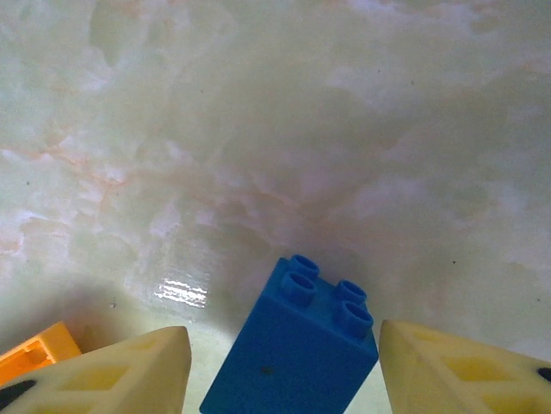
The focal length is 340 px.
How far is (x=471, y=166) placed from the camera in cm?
9.7

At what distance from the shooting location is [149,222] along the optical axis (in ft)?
0.380

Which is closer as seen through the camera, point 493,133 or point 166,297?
point 493,133

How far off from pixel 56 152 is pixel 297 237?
0.090 metres

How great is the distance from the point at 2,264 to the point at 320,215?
0.405ft

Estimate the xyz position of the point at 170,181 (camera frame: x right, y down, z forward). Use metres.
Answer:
(-0.036, -0.009, 0.113)

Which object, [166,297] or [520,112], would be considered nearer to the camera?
[520,112]

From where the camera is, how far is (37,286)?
0.127 m

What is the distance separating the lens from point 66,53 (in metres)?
0.112

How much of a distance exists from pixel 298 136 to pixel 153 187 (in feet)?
0.170

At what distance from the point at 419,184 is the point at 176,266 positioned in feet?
0.276

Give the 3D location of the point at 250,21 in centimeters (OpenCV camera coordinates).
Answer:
(-0.8, -5.6, 10.1)

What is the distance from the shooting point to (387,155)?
0.101 meters

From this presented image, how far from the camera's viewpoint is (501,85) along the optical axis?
0.306 ft

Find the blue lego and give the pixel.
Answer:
(288, 354)

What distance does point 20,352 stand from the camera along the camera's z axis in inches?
4.19

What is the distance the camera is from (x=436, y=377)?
0.062 meters
